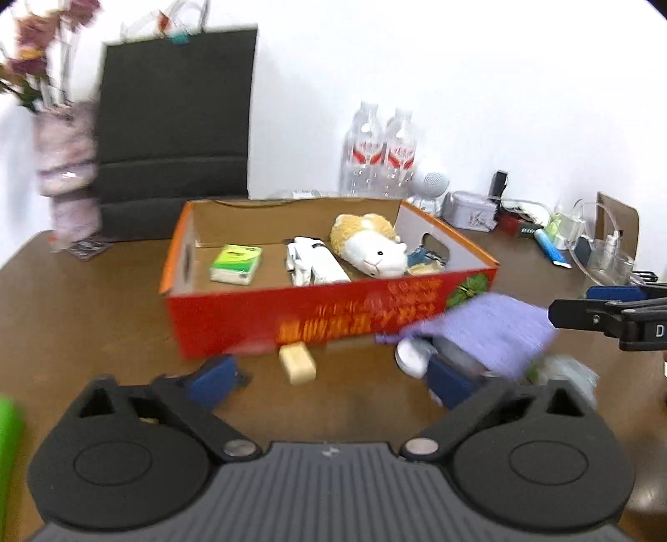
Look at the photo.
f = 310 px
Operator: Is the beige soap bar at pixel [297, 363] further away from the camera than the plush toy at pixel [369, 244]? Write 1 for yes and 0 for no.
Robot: 0
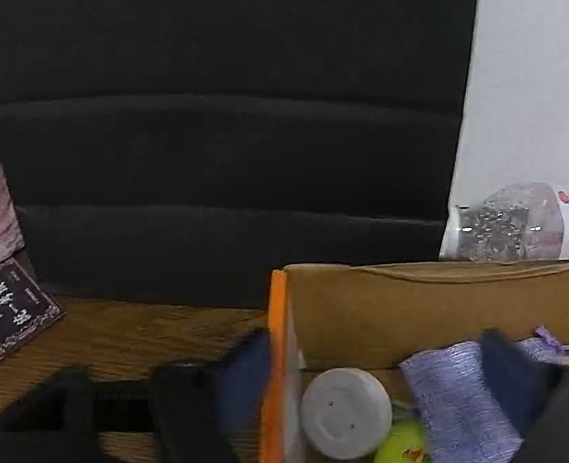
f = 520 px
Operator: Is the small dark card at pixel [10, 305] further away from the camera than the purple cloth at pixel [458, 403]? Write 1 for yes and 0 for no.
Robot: 1
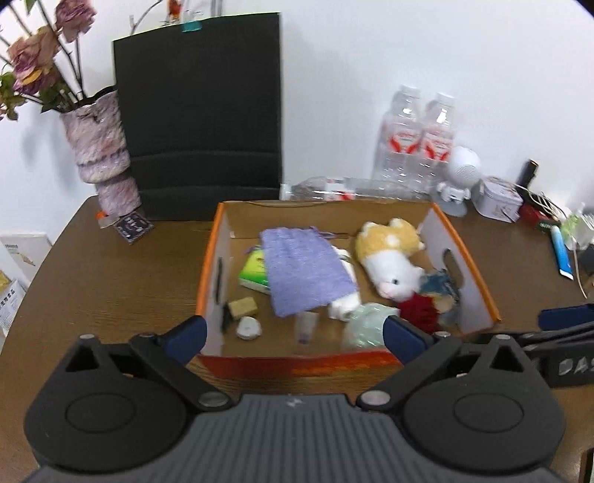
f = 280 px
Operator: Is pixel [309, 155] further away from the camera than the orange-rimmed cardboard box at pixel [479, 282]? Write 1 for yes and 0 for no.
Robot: 1
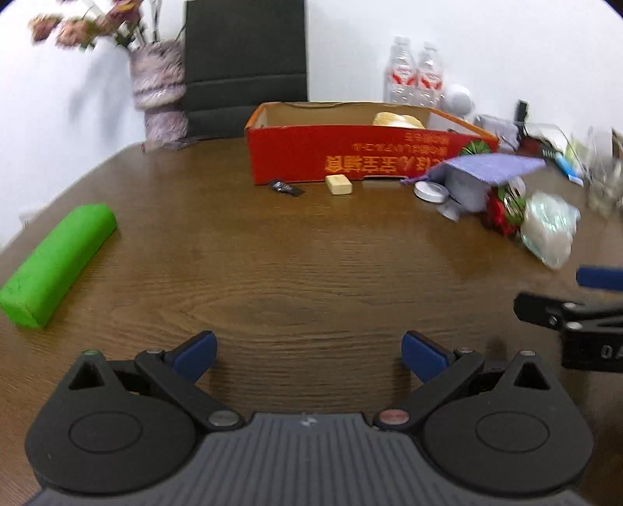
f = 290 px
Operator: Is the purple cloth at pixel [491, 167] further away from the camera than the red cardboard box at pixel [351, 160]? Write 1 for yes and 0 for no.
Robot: 0
